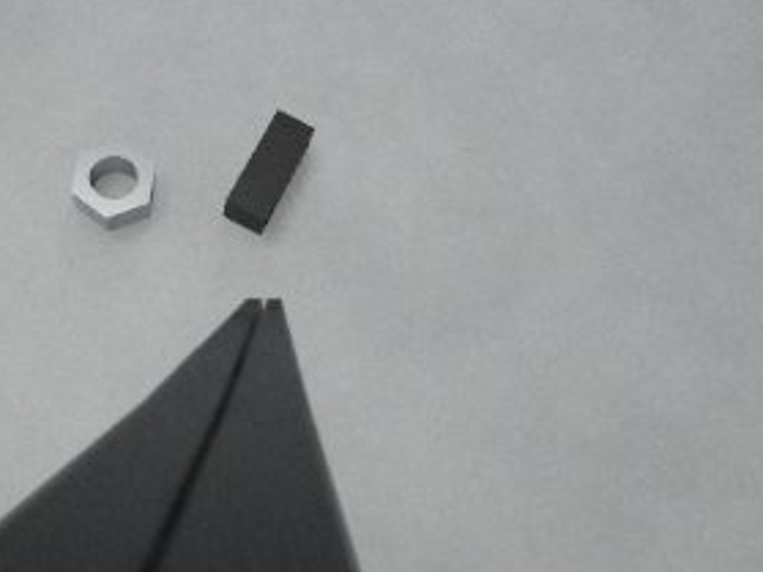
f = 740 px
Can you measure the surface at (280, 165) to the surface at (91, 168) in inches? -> 3.8 in
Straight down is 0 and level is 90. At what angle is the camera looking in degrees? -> 23 deg
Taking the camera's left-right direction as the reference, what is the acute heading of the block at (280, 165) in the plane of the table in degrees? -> 67 deg
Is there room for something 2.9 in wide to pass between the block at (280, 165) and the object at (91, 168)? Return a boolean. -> false
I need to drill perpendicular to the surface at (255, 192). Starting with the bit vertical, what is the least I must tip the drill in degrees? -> 1 deg
